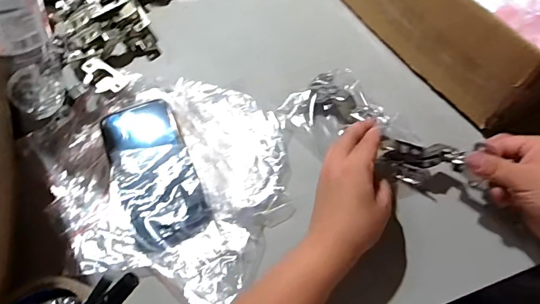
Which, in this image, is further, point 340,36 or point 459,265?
point 340,36

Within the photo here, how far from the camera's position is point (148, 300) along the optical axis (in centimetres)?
39.5

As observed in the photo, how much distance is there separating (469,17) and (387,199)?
0.200 meters

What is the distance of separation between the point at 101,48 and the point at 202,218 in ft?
0.861

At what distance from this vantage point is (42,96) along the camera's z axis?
493mm

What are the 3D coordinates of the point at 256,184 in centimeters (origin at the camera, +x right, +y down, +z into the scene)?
(-1.4, 3.4, 43.7)

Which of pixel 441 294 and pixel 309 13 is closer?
pixel 441 294

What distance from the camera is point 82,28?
1.706 feet

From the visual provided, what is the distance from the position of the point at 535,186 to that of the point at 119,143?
0.412 metres

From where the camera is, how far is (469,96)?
45.9cm

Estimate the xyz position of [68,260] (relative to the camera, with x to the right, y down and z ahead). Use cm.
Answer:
(-19.5, 10.6, 40.0)

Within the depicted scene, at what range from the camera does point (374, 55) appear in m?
0.528

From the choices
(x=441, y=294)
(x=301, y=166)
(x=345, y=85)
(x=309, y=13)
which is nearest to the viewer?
(x=441, y=294)

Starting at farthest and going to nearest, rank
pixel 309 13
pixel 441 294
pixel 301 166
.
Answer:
pixel 309 13
pixel 301 166
pixel 441 294

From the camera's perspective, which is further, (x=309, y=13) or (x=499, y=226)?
(x=309, y=13)

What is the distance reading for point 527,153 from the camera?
383mm

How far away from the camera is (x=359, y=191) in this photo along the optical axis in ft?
1.192

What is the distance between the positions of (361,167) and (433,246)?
131 mm

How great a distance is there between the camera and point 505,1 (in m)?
0.521

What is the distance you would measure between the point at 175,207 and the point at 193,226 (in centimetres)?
2.7

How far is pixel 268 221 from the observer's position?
0.430m

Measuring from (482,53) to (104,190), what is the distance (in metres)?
0.419

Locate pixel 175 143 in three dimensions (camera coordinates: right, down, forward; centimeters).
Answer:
(-10.7, -1.0, 46.5)
